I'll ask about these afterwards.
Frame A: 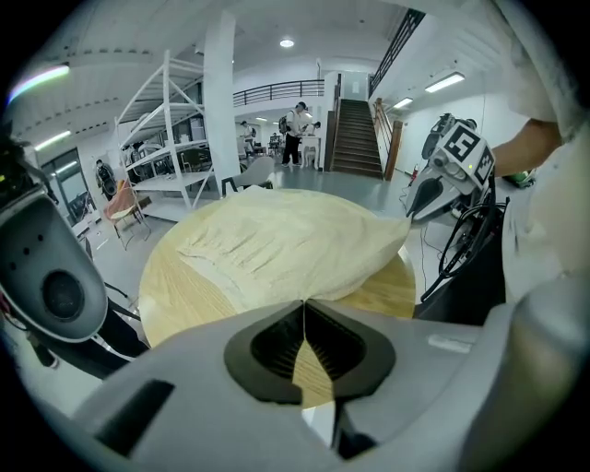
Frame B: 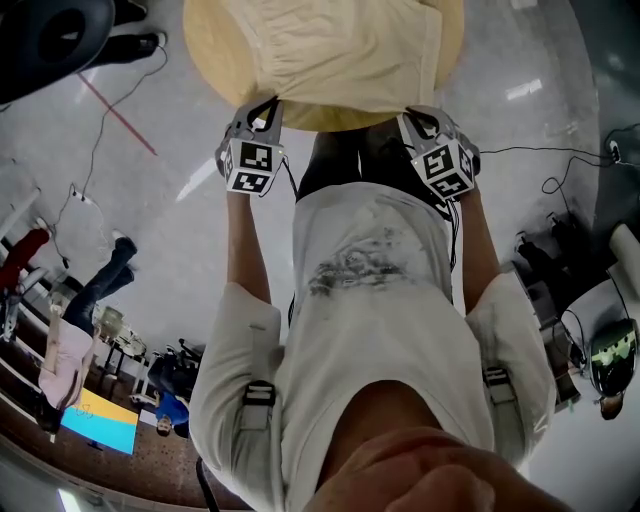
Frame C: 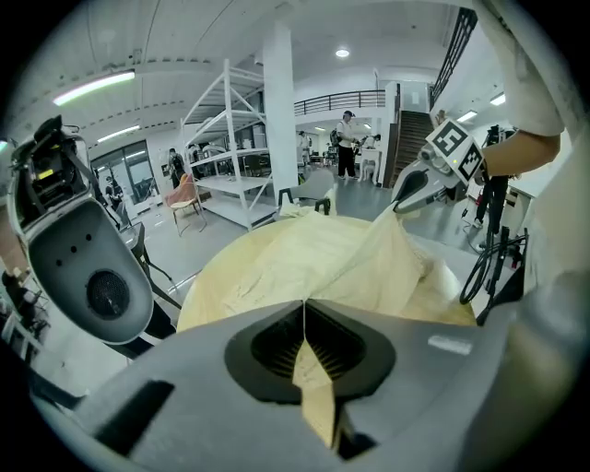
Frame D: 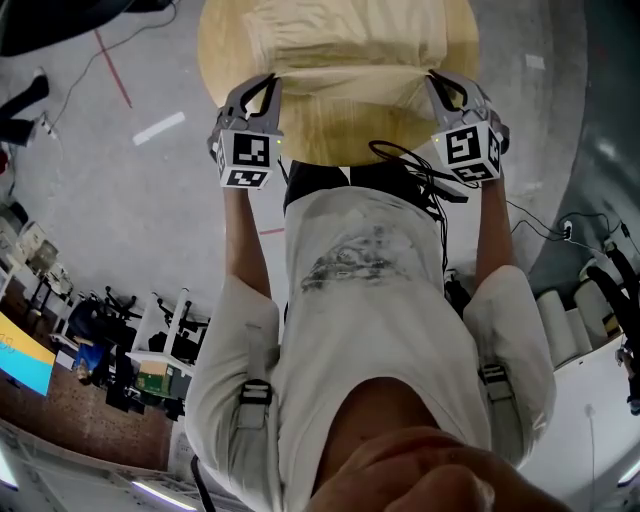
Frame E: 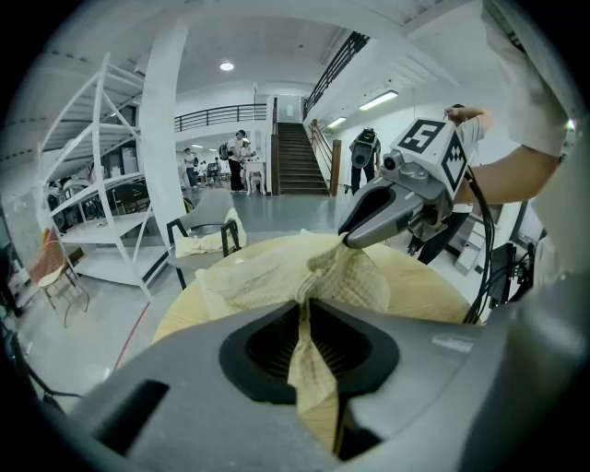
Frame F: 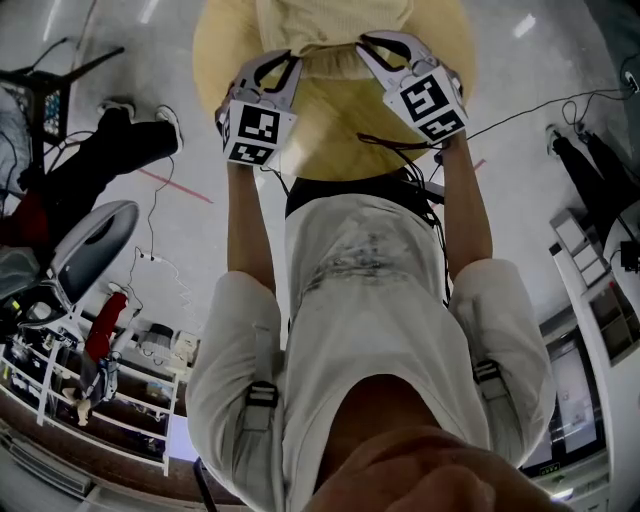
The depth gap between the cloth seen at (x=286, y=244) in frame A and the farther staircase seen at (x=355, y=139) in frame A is 296 cm.
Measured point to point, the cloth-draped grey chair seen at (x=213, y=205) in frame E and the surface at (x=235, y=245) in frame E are 36 cm apart.
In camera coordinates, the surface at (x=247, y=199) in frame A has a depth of 43 cm.
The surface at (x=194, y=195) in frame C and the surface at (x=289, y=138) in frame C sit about 204 cm from each other.
